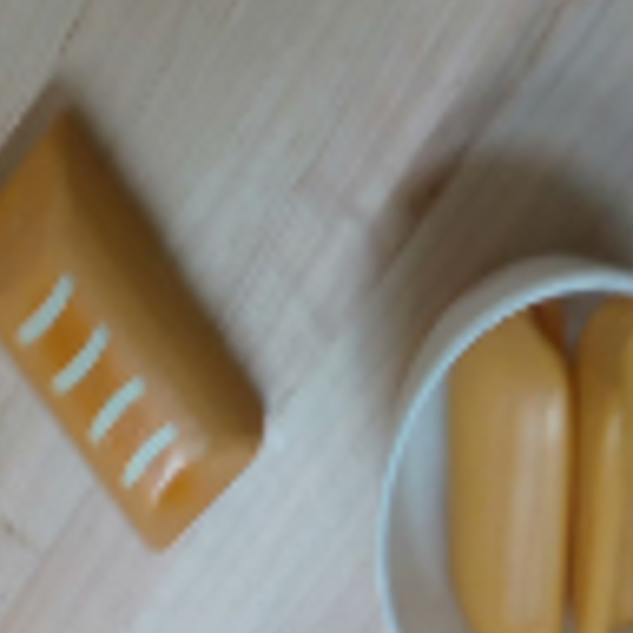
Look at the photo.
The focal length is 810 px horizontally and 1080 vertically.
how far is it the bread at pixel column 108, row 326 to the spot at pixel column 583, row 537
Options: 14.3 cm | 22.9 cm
14.3 cm
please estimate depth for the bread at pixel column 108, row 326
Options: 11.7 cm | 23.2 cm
23.2 cm
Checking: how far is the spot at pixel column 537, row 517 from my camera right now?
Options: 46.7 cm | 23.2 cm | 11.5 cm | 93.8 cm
23.2 cm
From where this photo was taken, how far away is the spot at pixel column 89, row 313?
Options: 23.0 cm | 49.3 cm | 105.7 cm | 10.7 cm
23.0 cm
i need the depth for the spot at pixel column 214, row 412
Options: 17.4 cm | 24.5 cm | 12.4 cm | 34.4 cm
24.5 cm
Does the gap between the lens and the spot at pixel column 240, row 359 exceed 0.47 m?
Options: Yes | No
No
